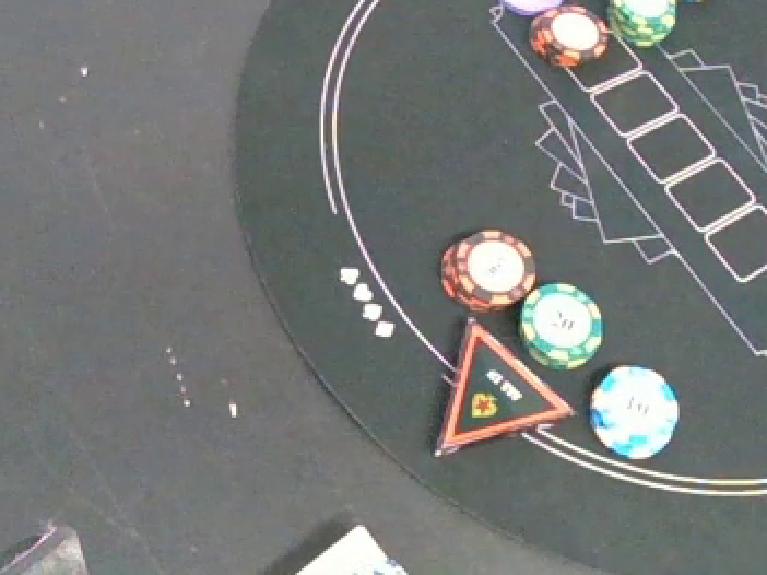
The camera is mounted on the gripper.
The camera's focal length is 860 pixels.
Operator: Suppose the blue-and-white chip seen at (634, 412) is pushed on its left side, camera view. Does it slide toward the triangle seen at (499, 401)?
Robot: no
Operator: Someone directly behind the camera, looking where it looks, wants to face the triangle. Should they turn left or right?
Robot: right
